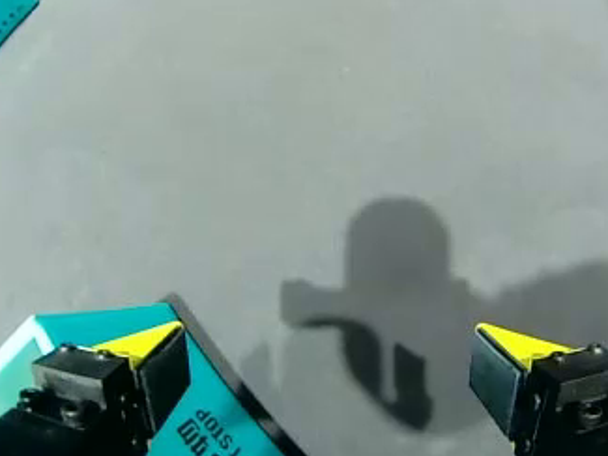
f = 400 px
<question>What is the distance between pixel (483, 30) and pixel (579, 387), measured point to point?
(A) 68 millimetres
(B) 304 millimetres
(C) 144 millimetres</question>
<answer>B</answer>
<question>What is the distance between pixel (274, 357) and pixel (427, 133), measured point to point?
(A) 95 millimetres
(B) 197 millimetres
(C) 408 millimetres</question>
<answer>B</answer>
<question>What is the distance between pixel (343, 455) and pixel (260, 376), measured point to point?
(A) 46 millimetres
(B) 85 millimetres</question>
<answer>B</answer>
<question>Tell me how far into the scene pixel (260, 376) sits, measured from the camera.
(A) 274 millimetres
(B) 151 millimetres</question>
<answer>A</answer>
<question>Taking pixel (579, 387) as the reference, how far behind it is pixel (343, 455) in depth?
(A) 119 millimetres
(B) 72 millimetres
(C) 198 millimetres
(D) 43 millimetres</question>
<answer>C</answer>
